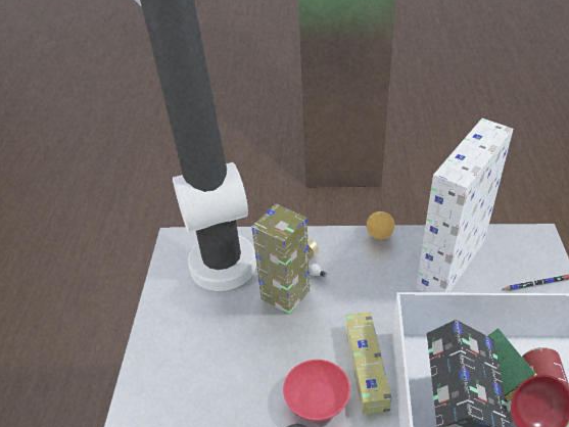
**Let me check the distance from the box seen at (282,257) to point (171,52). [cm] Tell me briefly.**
Just about 38.4 centimetres.

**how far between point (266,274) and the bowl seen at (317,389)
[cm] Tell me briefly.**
Just about 22.8 centimetres.

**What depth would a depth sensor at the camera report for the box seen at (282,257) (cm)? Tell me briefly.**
103.0 centimetres from the camera.

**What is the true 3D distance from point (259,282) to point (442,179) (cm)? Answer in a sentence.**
I'd say 39.9 centimetres.

